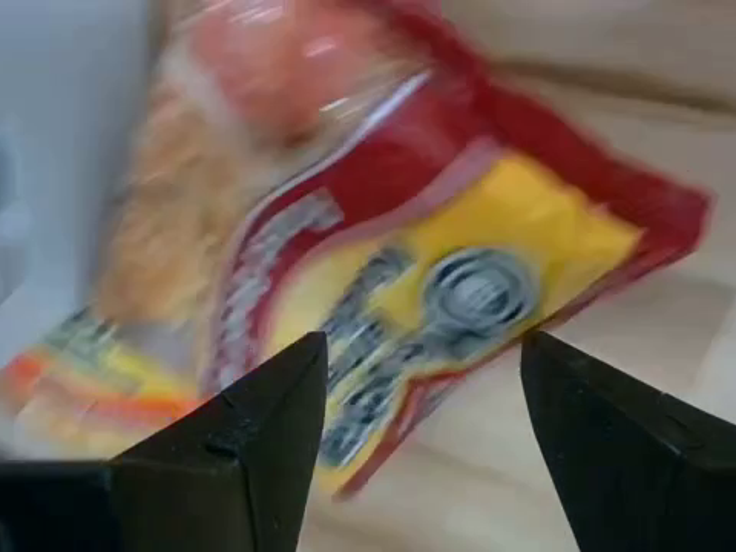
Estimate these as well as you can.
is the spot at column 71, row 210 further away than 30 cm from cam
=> no
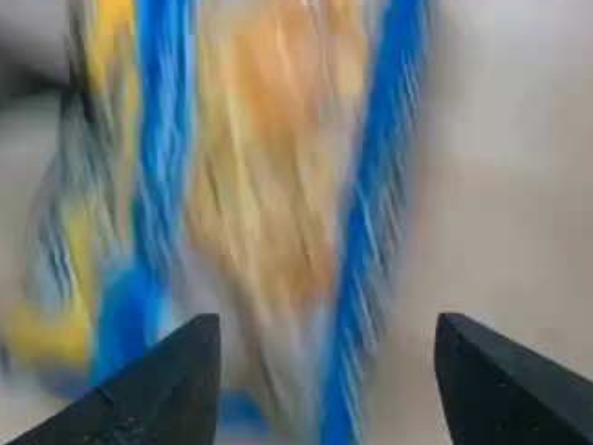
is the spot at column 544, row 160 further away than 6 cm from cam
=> yes
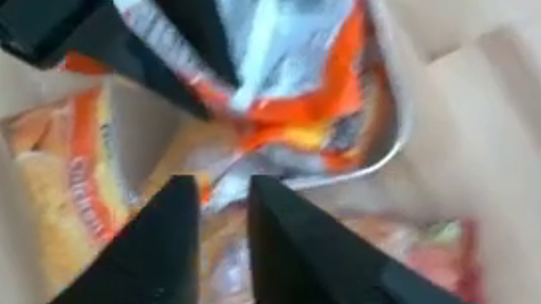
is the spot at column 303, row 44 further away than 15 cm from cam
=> yes
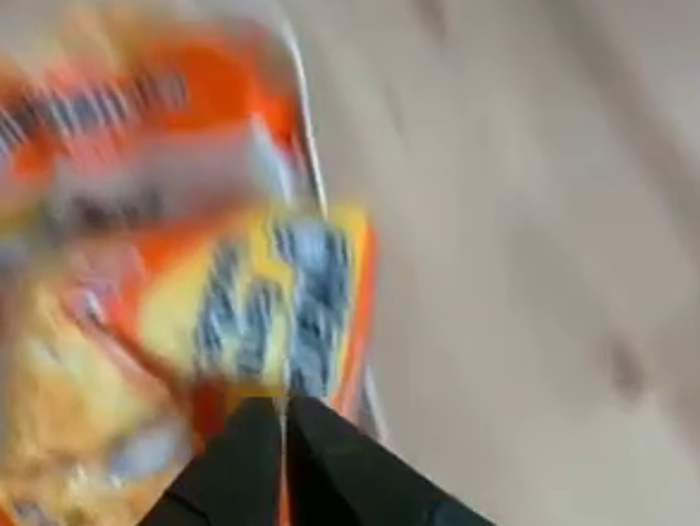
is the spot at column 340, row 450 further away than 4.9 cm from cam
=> yes
